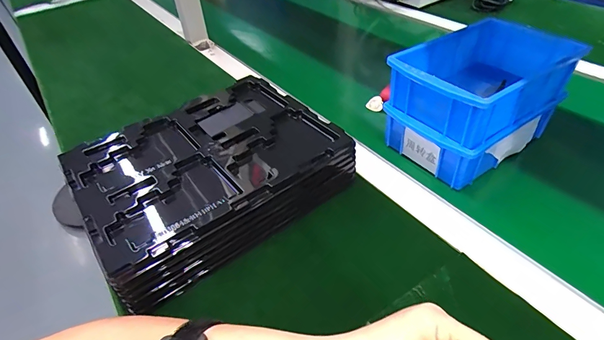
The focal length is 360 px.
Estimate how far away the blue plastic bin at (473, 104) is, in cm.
44.2
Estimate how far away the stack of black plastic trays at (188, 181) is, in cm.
42.7
